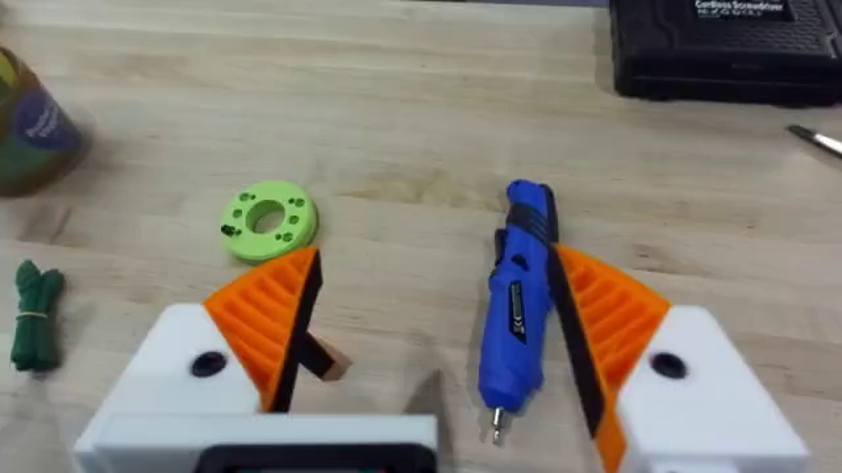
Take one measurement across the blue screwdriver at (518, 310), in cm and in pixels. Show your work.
Physical span ≈ 19.8 cm
Endpoints: (507, 411), (532, 182)
Apparent span = √((532 - 507)² + (411 - 182)²) = 230 px
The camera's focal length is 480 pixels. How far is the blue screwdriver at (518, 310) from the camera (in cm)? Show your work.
Depth = focal length × physical span / apparent span = 480 × 19.8 / 230 = 41.3 cm
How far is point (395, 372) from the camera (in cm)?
39.9
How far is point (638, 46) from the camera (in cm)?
48.0
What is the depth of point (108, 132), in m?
0.556
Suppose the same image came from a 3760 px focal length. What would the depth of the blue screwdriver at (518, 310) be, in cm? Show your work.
Depth = focal length × physical span / apparent span = 3760 × 19.8 / 230 = 323.7 cm
